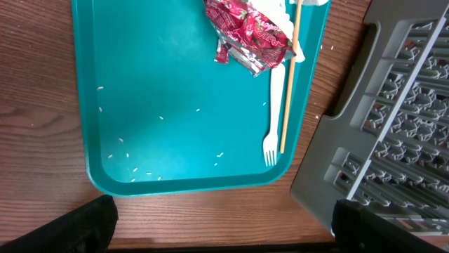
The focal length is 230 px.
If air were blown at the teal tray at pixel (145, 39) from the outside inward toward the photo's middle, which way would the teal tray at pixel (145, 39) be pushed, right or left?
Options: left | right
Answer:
right
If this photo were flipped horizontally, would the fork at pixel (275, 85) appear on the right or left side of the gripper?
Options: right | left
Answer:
left
